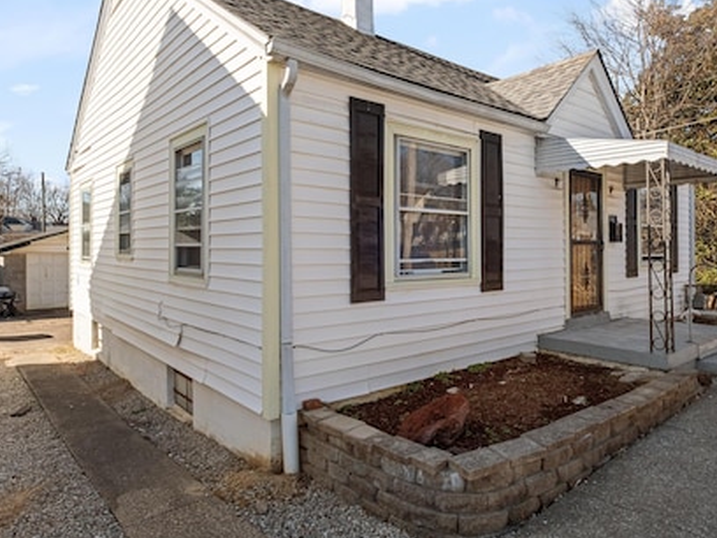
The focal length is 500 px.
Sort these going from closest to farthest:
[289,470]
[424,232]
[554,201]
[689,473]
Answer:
1. [689,473]
2. [289,470]
3. [424,232]
4. [554,201]

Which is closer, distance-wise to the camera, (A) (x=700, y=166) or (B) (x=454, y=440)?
(B) (x=454, y=440)

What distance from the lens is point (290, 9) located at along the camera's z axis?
6381mm

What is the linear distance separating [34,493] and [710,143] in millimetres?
19535

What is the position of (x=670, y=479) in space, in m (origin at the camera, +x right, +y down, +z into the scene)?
(2.28, 1.53, 3.52)

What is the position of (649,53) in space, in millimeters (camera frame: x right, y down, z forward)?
(11065, -8191, 17728)

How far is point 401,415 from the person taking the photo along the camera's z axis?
442 cm

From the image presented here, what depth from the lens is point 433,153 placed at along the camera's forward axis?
543cm

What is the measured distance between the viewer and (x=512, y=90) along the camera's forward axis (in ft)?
25.4

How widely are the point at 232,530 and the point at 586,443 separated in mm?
2622

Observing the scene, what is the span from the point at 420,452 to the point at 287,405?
1391 mm

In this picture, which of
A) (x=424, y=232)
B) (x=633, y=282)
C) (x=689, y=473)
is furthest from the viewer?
(x=633, y=282)

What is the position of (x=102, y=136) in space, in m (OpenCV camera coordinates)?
(-4.42, -2.34, 9.17)

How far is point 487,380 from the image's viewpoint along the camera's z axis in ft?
17.5

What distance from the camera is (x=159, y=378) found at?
22.8 feet

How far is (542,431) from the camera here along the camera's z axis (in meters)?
3.62

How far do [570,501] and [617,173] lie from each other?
19.6 feet

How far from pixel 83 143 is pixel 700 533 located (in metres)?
11.4

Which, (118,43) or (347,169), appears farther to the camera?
(118,43)

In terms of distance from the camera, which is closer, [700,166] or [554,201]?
[700,166]

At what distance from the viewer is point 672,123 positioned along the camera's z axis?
17137mm

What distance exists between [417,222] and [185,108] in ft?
9.71

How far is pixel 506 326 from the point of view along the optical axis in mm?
6169
